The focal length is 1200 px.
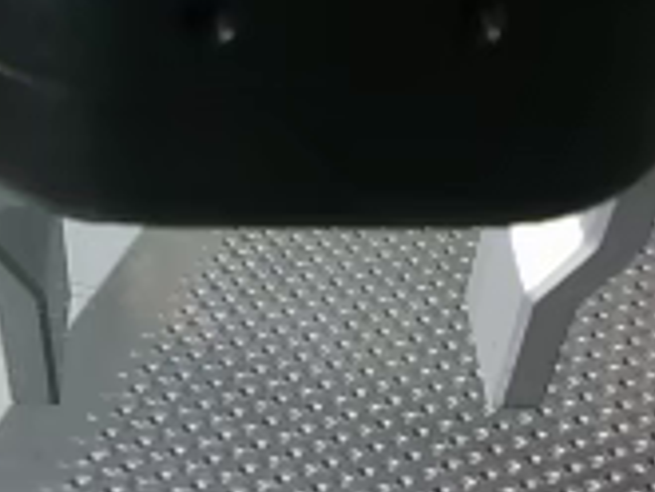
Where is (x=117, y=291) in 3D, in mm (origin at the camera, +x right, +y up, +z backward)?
(-133, -29, -755)

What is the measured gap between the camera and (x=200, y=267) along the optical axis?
781 mm

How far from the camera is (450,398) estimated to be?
2.262 ft

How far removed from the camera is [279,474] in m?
0.63

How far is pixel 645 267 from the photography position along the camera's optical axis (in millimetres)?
806

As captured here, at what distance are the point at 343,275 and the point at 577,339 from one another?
149 millimetres

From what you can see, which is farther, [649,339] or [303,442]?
[649,339]

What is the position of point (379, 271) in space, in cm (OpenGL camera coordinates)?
(3.3, -1.7, -78.9)

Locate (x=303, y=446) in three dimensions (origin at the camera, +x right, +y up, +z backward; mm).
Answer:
(-13, -108, -650)

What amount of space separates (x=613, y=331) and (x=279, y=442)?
0.23 meters

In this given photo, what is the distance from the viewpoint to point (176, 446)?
64.3 centimetres

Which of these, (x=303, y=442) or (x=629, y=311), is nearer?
(x=303, y=442)

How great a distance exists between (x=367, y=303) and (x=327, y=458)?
5.56 inches

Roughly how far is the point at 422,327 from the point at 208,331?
0.428 ft

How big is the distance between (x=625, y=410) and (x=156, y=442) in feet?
0.85

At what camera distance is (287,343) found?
72.2cm

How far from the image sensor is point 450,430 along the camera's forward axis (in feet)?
2.19

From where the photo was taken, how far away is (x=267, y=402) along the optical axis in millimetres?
678

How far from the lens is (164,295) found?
29.72 inches

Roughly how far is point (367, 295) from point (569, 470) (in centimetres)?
17.8
